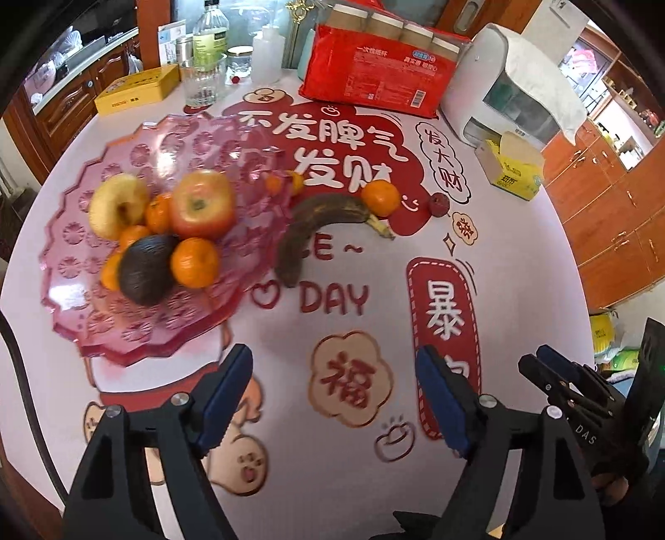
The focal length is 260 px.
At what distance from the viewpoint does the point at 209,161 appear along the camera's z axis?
0.246 metres

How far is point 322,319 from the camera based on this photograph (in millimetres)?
242

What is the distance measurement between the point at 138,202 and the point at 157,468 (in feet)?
0.854

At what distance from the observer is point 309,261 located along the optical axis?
0.858ft

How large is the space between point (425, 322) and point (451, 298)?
0.165 ft

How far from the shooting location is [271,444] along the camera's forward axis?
188 millimetres

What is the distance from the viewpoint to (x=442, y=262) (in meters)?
0.300

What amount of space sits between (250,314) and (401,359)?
0.507 ft

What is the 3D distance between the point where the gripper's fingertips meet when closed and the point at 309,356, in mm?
103

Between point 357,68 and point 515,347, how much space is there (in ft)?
1.644

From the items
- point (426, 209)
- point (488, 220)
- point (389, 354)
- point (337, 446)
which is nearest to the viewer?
point (337, 446)

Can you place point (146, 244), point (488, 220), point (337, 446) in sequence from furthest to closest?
1. point (488, 220)
2. point (337, 446)
3. point (146, 244)

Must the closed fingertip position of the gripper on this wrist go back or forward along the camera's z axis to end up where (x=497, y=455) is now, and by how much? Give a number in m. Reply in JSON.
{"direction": "back", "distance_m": 0.083}

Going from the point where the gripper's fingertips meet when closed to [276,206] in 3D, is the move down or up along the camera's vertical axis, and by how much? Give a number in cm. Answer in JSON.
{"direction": "up", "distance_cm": 9.7}

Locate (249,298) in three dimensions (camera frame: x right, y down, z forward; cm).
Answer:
(-7.7, 1.6, 23.4)

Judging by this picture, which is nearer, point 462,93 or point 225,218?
point 225,218

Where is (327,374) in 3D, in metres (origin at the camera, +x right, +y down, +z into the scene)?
(-0.003, 0.085, 0.223)

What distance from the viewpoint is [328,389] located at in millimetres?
218

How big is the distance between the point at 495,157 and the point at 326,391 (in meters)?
0.501

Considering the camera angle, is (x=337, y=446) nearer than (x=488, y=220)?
Yes

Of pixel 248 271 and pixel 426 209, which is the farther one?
pixel 426 209

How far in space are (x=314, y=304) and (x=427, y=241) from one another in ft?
0.552

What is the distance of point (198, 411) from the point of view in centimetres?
6.9

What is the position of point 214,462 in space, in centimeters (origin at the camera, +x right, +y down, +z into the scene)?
(-10.4, 16.2, 16.9)

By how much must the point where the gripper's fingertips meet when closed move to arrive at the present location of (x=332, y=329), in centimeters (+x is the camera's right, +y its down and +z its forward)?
(0.2, 1.1, 11.0)

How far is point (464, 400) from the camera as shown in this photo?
0.243 ft

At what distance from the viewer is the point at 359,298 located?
0.848ft
